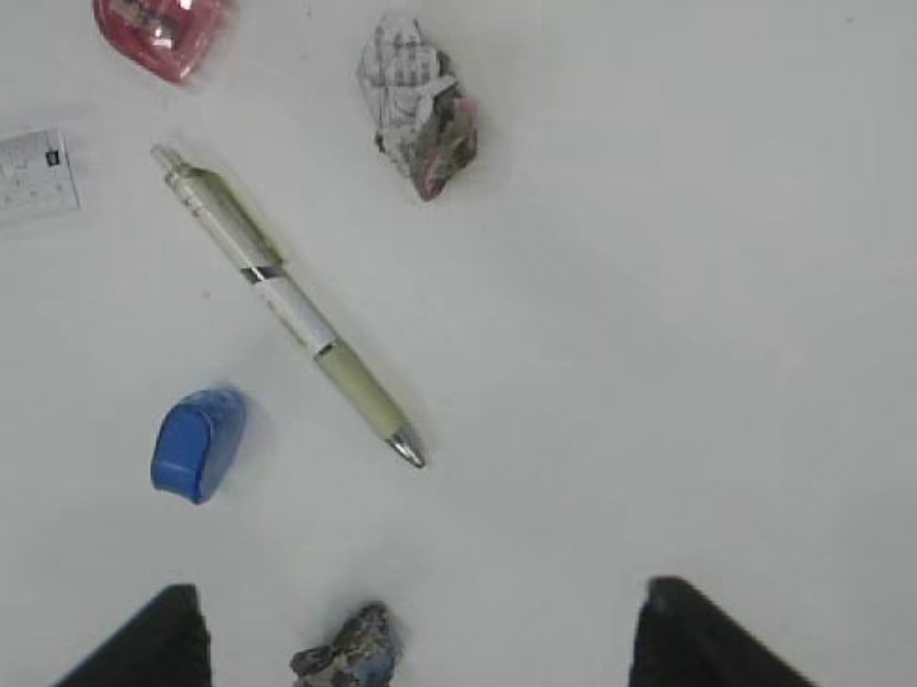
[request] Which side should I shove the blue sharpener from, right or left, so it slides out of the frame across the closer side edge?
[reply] Right
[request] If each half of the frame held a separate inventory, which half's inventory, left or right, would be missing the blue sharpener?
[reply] Right
